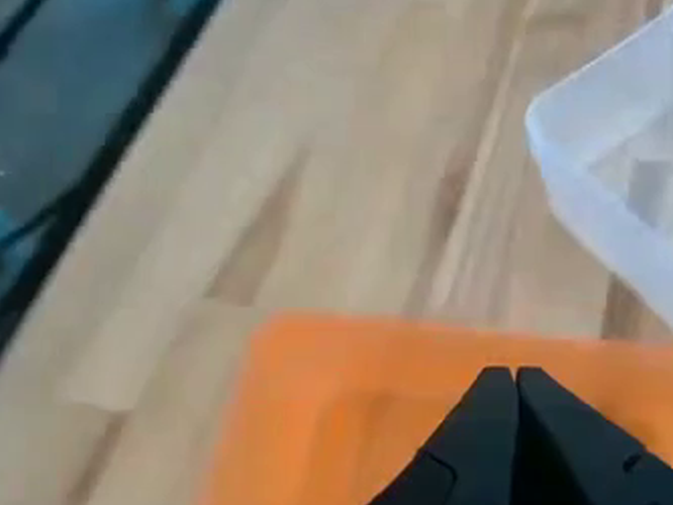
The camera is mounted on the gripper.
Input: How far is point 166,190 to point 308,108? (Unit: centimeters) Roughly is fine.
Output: I get 10 cm.
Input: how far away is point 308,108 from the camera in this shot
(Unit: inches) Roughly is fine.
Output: Somewhere near 17 in.
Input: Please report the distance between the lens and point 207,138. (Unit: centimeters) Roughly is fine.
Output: Close to 45 cm.
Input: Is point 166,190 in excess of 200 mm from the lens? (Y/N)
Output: Y.
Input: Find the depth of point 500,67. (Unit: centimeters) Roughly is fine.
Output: Somewhere near 41 cm.
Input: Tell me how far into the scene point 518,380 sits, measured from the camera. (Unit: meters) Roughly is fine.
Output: Maybe 0.10 m.
